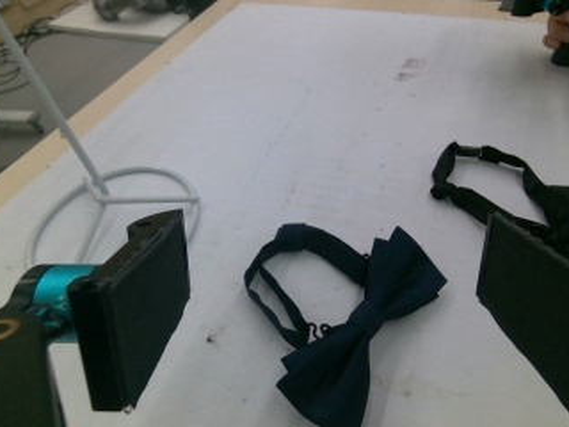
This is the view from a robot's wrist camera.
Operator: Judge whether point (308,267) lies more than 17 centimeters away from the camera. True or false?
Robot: True.
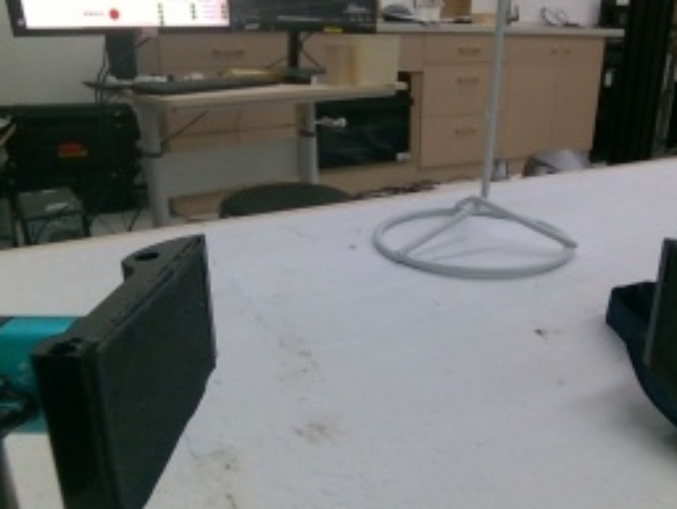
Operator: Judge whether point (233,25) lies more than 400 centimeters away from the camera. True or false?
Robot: False.
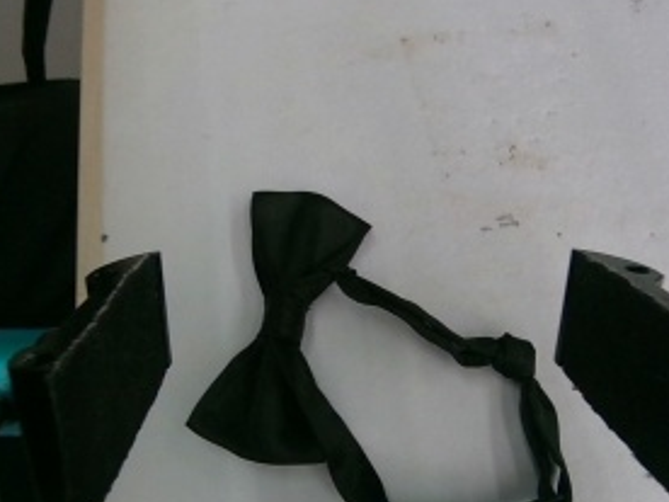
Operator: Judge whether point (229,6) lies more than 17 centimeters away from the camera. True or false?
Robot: True.
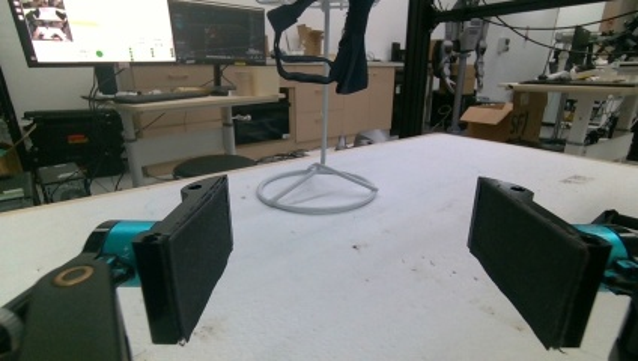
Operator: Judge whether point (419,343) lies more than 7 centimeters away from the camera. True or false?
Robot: True.
